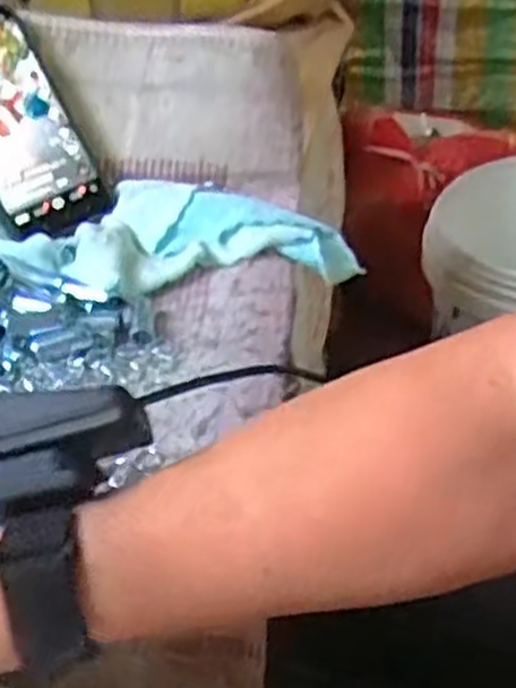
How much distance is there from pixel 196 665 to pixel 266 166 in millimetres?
388

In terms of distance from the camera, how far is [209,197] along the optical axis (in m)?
0.578

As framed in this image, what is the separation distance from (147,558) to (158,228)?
343mm

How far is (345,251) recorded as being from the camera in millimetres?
563

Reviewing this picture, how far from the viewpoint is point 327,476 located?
25.7cm

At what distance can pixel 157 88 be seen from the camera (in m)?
0.607

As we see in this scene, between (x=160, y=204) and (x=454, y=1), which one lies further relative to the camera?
(x=454, y=1)

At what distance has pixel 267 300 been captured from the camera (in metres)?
0.514

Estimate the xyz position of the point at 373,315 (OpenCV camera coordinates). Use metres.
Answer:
(0.143, -0.034, 1.072)

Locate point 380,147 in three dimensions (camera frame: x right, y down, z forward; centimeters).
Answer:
(13.3, -21.1, 96.5)

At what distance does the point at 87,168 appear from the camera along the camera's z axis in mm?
589

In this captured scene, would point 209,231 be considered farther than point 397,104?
No

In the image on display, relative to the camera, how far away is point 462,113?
1337mm

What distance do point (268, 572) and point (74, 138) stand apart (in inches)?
16.12

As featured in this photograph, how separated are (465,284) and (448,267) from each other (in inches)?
1.61

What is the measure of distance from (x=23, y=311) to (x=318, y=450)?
284 millimetres

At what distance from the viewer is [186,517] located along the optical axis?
0.849ft

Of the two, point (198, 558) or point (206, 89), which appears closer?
point (198, 558)

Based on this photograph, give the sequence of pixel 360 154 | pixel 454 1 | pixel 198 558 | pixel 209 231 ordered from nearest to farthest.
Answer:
pixel 198 558 → pixel 209 231 → pixel 360 154 → pixel 454 1

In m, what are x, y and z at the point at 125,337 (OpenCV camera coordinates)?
(-0.078, -0.003, 0.497)

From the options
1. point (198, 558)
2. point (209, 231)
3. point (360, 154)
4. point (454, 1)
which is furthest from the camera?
point (454, 1)

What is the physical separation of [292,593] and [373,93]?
1.194m

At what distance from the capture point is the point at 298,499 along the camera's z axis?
10.10 inches
